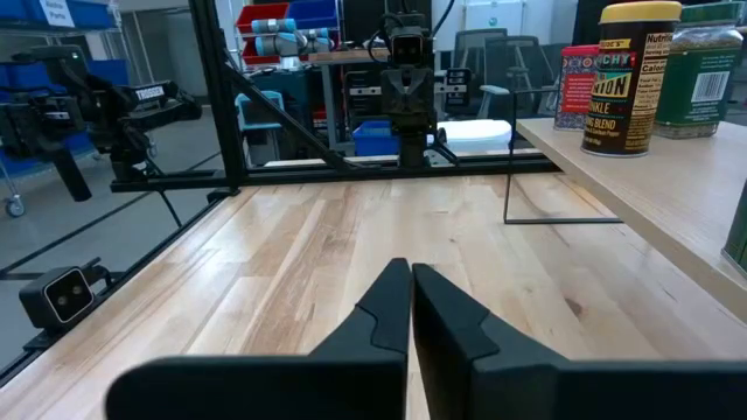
Query: find the forward offset of the green-lidded jar at (706, 41) from the fingertips along the tool axis
Give it in cm.
Result: 23.9 centimeters
Query: left or right for the green-lidded jar at (706, 41)
Result: Right
